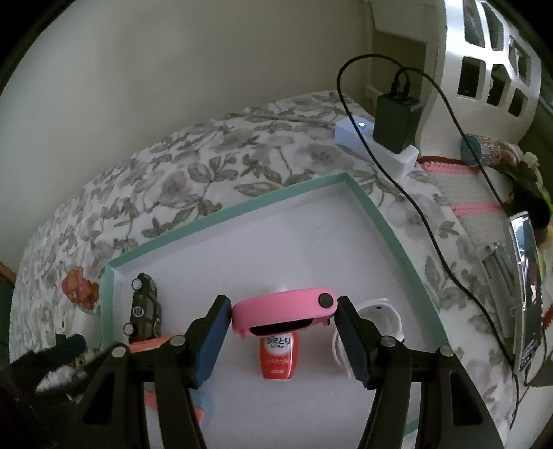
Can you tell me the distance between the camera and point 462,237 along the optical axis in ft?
0.570

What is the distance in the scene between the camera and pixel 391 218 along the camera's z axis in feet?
0.651

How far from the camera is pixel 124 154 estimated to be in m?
0.404

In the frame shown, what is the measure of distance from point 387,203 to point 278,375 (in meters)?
0.197

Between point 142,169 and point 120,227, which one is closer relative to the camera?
point 120,227

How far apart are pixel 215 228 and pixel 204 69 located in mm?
382

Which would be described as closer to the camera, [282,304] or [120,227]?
[282,304]

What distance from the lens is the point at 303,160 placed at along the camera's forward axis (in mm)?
259

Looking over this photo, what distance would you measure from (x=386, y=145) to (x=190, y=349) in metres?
0.267

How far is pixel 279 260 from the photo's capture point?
19.3 centimetres

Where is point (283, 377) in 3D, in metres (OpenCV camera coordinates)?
(0.003, 0.093, 0.127)

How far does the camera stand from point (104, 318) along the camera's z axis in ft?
0.521

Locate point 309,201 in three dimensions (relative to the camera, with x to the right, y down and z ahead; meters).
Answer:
(0.031, -0.044, 0.215)

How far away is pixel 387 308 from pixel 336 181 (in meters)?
0.130

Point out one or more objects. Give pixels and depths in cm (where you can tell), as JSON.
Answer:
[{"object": "pink case", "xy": [283, 311], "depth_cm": 9.9}, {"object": "pink doll", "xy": [79, 286]}, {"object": "mirror", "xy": [525, 286]}, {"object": "black adapter", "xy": [397, 121], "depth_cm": 17.3}, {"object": "crocheted mat", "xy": [473, 199]}, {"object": "black toy car", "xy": [145, 311], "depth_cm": 15.7}]

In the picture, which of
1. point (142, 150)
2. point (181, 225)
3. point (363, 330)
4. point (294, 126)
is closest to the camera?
point (363, 330)

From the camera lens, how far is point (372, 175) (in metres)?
0.231

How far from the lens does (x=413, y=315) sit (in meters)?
0.146
